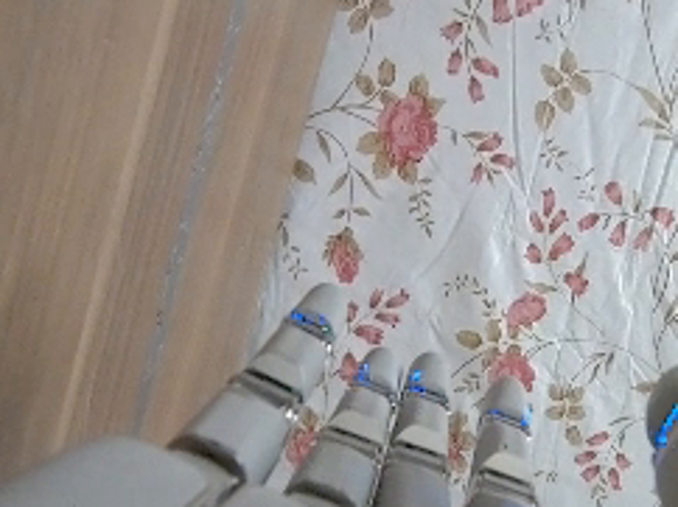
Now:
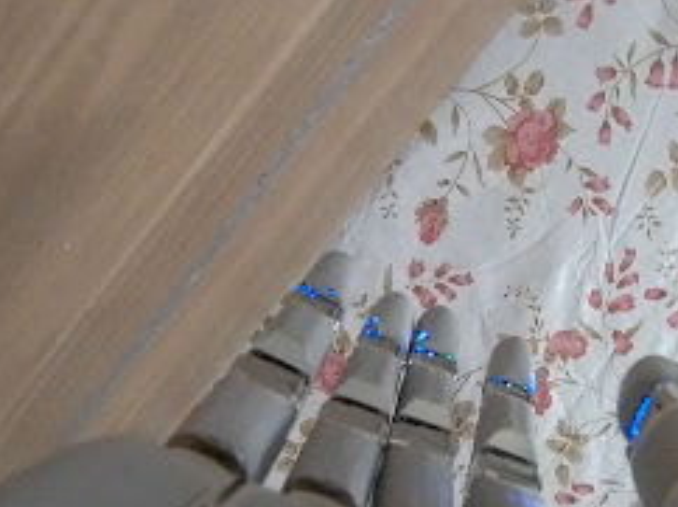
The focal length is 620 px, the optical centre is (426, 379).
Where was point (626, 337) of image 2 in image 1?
[578, 276]
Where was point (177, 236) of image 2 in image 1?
[94, 422]
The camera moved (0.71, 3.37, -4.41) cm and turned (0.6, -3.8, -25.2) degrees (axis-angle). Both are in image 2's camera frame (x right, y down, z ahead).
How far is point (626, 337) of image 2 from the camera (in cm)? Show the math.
Match in image 1: (578, 276)
Lens distortion: small, but non-square pixels can throw off triangulation
Estimated depth ≈ 63.8 cm
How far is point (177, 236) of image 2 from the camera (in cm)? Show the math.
Match in image 1: (94, 422)
Lens distortion: small, but non-square pixels can throw off triangulation
Estimated depth ≈ 37.2 cm
